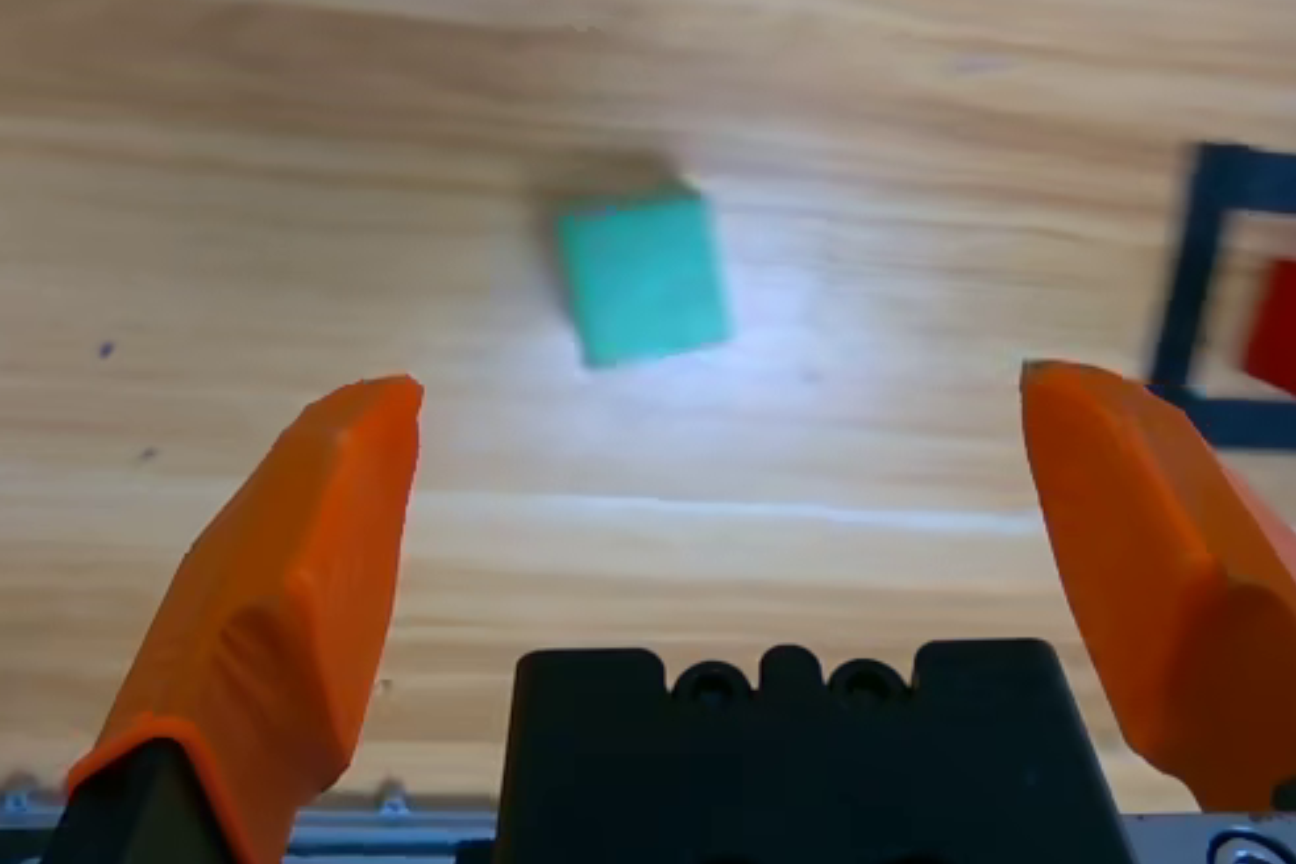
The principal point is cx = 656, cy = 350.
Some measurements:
How many cm is the rectangle from the camera along each axis? The axes are x right, y down, z forward; give signed x, y, z.
=> (17.9, -2.6, 33.7)
